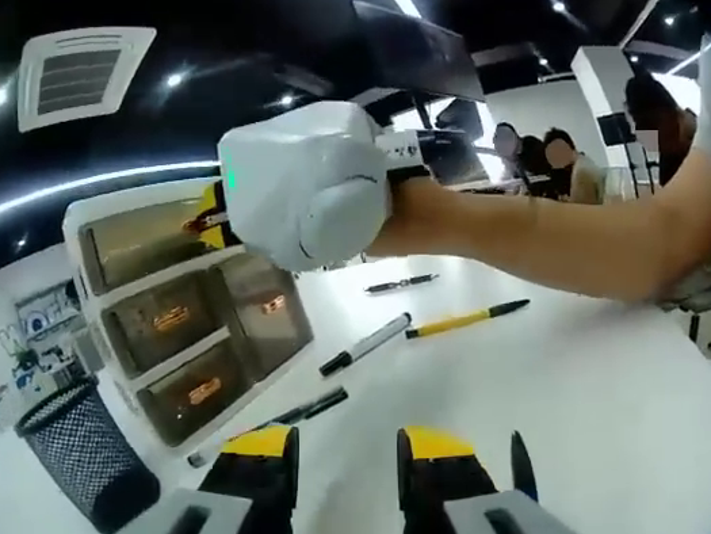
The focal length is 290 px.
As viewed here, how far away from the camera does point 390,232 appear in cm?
17.9

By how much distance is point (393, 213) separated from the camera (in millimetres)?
168

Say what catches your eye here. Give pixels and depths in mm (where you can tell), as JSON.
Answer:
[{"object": "yellow pen", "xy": [469, 319], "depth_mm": 284}, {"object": "grey marker", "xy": [367, 343], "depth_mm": 297}, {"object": "black pen", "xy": [401, 283], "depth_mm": 523}, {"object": "dark pen", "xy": [272, 423]}]

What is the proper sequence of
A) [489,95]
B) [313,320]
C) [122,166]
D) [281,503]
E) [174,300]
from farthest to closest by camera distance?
[489,95]
[122,166]
[313,320]
[174,300]
[281,503]

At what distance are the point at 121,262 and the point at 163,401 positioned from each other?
119 mm

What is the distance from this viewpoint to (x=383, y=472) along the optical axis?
0.13 meters

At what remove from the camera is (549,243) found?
171 millimetres

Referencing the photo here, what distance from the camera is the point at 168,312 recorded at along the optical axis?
202 millimetres

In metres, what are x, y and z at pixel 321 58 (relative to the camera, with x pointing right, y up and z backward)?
(-0.367, 2.423, -2.662)

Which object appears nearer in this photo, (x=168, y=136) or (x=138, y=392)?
(x=138, y=392)

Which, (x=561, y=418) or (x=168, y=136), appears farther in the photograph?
(x=168, y=136)

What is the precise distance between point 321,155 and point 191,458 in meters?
0.23

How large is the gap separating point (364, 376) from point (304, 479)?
12.0cm

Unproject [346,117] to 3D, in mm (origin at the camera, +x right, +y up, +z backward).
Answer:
(-3, 59, -102)

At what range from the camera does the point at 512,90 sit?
3.42 meters

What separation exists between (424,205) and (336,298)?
43.1cm

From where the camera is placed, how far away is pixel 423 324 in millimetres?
322

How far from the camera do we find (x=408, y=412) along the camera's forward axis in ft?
0.58
